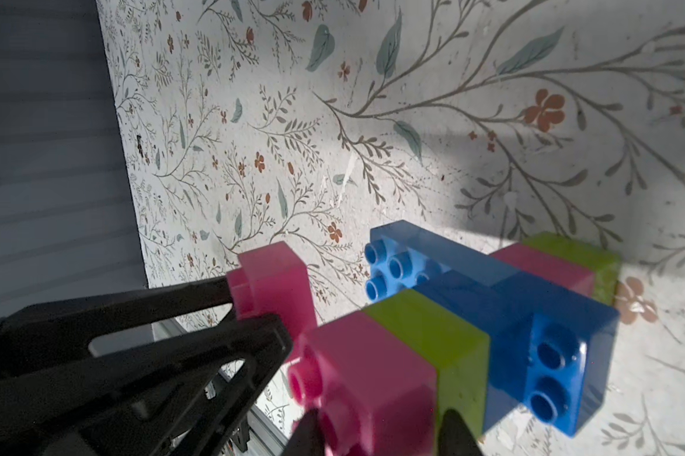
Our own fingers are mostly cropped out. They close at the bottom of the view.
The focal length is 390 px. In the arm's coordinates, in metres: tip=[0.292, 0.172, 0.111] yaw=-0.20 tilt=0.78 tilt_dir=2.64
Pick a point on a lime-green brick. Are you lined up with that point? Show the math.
Lime-green brick: pixel (440, 335)
Spot straight below the gripper: (389, 430)
Gap right in the picture ≈ 0.002 m
Gap up in the picture ≈ 0.018 m
Picture right, in the arm's axes = (cos(yaw), sin(yaw)) = (cos(-0.20), sin(-0.20)) = (0.980, -0.199)
Picture up, in the arm's axes = (-sin(yaw), cos(yaw)) = (0.199, 0.980)
Move = gap right · picture right + gap up · picture up = 0.002 · (0.980, -0.199) + 0.018 · (0.199, 0.980) = (0.006, 0.017) m
Target = tip + move = (0.292, 0.172) + (0.006, 0.017) = (0.298, 0.189) m
Distance to move = √(0.006² + 0.017²) = 0.018 m
Lined up (within 0.02 m)? 0.018 < 0.02, so yes
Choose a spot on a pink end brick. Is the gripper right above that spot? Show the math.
Pink end brick: pixel (358, 376)
Spot straight below the gripper: (389, 430)
Gap right in the picture ≈ -0.002 m
Gap up in the picture ≈ 0.017 m
Picture right, in the arm's axes = (cos(yaw), sin(yaw)) = (cos(-0.20), sin(-0.20)) = (0.980, -0.199)
Picture up, in the arm's axes = (-sin(yaw), cos(yaw)) = (0.199, 0.980)
Move = gap right · picture right + gap up · picture up = -0.002 · (0.980, -0.199) + 0.017 · (0.199, 0.980) = (0.001, 0.017) m
Target = tip + move = (0.292, 0.172) + (0.001, 0.017) = (0.293, 0.189) m
Distance to move = √(0.001² + 0.017²) = 0.017 m
Lined up (within 0.02 m)? 0.017 < 0.02, so yes
